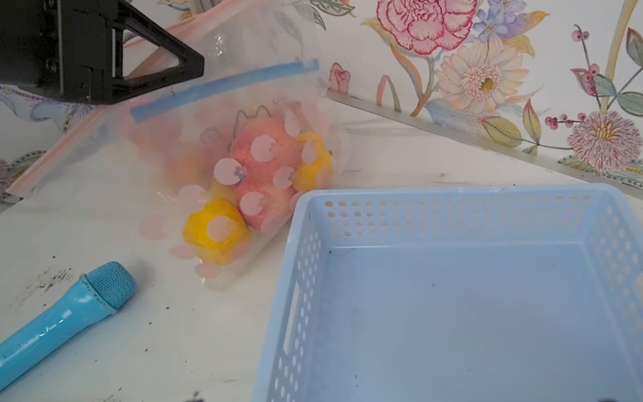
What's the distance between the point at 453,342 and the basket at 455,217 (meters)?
0.13
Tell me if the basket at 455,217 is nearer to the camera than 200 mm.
No
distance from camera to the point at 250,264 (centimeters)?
49
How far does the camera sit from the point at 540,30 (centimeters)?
46
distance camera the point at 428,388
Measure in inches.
14
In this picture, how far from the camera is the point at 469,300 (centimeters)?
40
